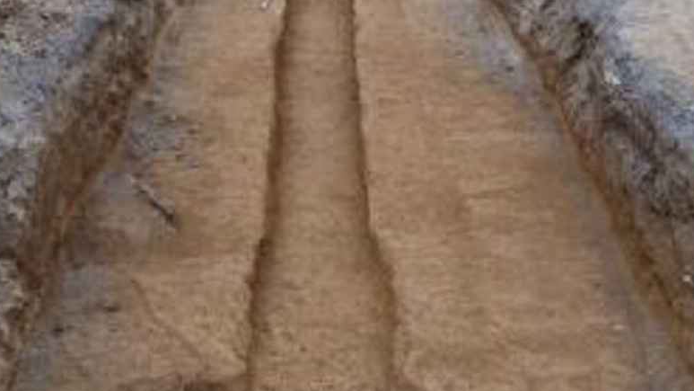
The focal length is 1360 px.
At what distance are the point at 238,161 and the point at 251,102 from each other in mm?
1179

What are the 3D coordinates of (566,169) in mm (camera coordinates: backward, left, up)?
(-8768, -1421, 168)

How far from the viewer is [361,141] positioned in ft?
30.9

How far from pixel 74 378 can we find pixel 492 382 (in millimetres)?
1937

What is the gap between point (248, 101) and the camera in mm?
10002

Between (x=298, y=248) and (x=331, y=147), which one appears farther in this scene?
(x=331, y=147)

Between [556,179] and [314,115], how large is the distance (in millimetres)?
2371

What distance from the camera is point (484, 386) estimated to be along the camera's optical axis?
6.38m

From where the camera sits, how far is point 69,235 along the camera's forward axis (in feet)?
25.1

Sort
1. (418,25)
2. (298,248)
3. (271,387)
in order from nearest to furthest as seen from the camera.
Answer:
(271,387) → (298,248) → (418,25)

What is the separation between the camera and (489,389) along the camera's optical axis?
6350 mm

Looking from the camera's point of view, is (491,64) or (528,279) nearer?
(528,279)

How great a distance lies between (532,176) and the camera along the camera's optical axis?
28.4ft

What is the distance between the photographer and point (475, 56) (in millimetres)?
11167

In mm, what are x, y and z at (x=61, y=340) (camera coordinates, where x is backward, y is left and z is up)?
(-6728, 1377, -695)

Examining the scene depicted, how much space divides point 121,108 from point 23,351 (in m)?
3.13

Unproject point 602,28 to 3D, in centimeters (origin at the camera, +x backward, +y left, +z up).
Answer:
(-871, -166, 108)

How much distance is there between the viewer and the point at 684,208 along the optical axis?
6.64 metres

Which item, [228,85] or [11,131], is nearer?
[11,131]

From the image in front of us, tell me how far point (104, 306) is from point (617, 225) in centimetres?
292

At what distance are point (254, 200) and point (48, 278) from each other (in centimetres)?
157

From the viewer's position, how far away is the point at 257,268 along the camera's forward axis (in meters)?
7.68

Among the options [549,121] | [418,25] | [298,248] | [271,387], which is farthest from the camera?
[418,25]
